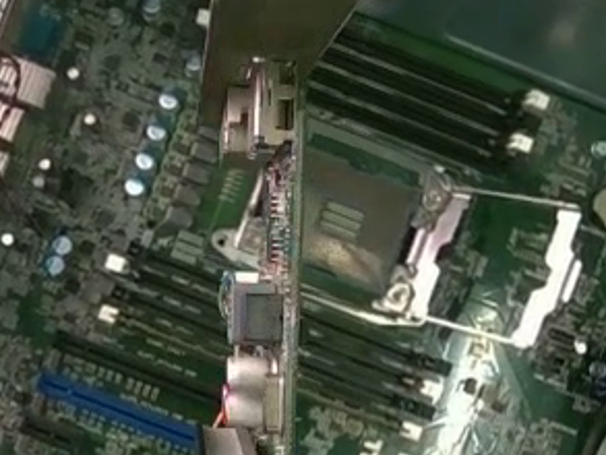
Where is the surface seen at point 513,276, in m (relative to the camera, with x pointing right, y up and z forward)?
(0.095, -0.023, 0.384)

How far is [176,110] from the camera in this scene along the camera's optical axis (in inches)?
14.64

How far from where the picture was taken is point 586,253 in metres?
0.389

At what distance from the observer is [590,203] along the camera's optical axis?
39.2 centimetres

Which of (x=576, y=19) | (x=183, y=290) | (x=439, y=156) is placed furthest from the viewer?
(x=439, y=156)

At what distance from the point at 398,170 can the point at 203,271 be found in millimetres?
99

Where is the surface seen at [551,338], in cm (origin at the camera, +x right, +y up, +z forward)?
(11.0, -5.0, 37.6)

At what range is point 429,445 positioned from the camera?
14.51 inches

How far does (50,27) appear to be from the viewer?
1.200 ft

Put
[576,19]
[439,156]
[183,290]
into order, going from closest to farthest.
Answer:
[576,19] → [183,290] → [439,156]

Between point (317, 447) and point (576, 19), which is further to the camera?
point (317, 447)

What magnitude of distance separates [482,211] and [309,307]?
90 millimetres

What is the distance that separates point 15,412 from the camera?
34.6 cm

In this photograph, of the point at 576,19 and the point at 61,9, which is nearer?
the point at 576,19

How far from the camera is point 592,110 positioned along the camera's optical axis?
399mm

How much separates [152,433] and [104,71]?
0.165 meters

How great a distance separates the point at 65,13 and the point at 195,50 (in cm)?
6.1

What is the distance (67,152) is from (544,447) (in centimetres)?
25.5

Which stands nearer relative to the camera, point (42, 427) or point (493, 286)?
point (42, 427)

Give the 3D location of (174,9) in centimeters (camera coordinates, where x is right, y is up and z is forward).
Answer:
(-5.9, 9.8, 37.9)

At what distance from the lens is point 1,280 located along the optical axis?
35.3 centimetres

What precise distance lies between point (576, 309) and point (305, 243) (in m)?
0.126

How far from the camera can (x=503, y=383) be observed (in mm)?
377
